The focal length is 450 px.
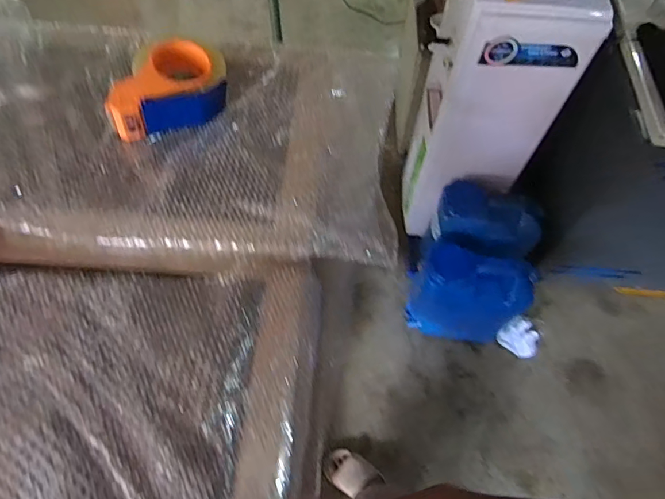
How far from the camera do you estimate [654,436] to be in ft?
4.757

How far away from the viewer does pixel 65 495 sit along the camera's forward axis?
42.7 centimetres

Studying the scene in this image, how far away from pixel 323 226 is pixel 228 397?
23.3cm

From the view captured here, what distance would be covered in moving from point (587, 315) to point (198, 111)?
1527 millimetres

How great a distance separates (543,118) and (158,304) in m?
1.056

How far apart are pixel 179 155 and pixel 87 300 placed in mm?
221

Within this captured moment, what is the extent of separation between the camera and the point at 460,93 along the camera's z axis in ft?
3.724

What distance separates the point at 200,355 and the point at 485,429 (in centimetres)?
125.3

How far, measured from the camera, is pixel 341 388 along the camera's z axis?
1.464 metres

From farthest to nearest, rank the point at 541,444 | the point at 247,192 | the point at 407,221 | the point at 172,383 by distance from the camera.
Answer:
the point at 407,221 → the point at 541,444 → the point at 247,192 → the point at 172,383

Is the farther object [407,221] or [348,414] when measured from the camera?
[407,221]

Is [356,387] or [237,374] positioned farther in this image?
[356,387]

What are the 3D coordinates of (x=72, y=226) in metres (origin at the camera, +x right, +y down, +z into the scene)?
(-0.311, -0.027, 0.557)

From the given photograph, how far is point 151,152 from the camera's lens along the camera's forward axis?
62.3 cm

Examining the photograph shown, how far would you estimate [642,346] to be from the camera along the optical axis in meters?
1.540

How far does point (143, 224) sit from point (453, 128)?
0.949 meters

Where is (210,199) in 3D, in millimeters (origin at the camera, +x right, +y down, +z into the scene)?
(-156, -64, 586)

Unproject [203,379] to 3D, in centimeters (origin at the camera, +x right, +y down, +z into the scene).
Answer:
(-13.4, 13.5, 47.7)

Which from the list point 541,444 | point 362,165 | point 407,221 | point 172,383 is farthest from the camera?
point 407,221

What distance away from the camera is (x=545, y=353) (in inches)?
60.75

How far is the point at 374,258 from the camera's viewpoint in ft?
1.928

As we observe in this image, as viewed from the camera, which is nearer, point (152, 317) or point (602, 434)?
point (152, 317)

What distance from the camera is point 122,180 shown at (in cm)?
59.4
